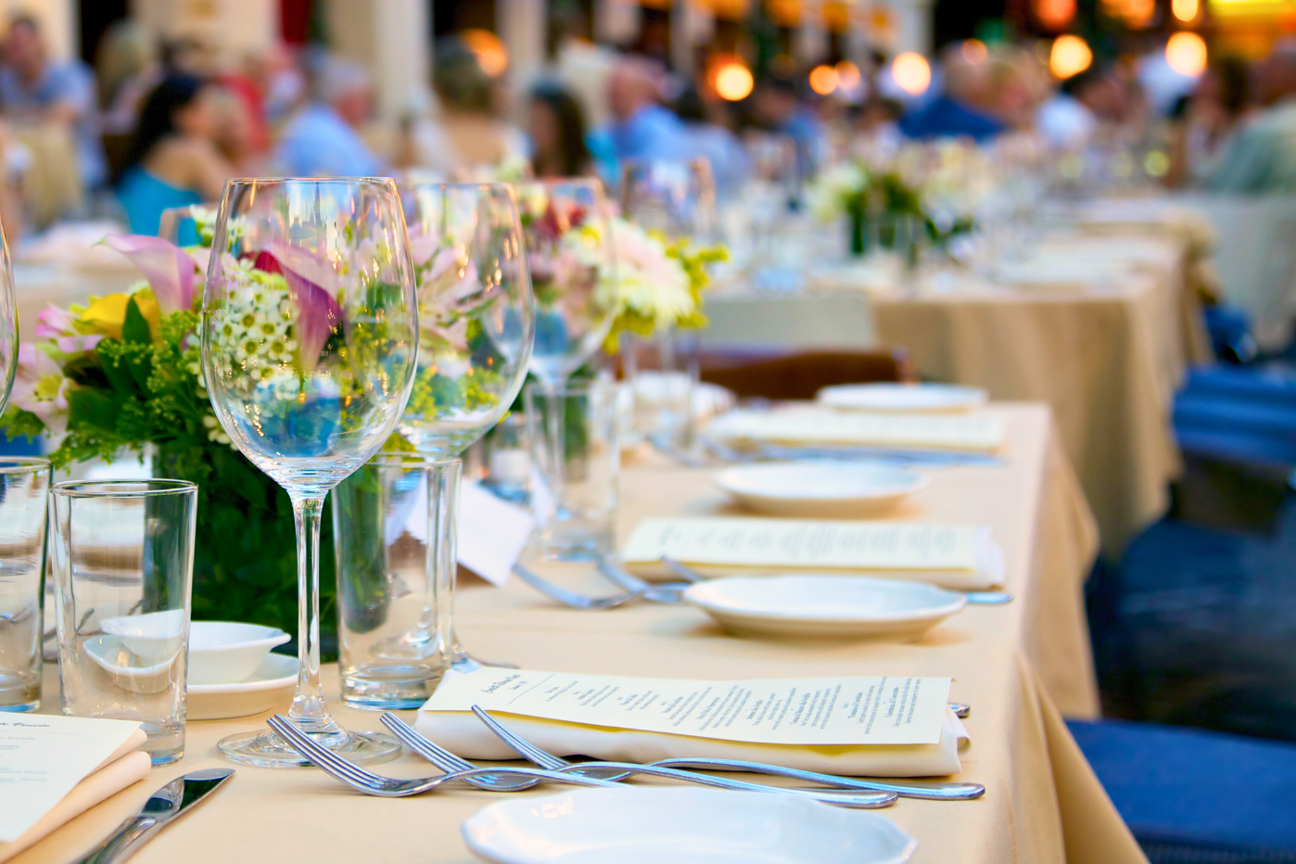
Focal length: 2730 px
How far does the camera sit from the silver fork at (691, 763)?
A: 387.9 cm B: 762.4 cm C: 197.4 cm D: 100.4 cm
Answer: D: 100.4 cm
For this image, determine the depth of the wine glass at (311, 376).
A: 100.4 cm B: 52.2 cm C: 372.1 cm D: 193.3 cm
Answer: A: 100.4 cm
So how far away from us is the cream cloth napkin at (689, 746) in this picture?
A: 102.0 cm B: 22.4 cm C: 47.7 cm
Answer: A: 102.0 cm
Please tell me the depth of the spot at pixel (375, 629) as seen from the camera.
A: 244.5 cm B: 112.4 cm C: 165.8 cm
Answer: B: 112.4 cm
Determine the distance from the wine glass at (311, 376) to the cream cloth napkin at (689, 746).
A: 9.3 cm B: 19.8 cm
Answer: B: 19.8 cm
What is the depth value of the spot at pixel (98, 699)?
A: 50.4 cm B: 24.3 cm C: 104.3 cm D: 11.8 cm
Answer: C: 104.3 cm
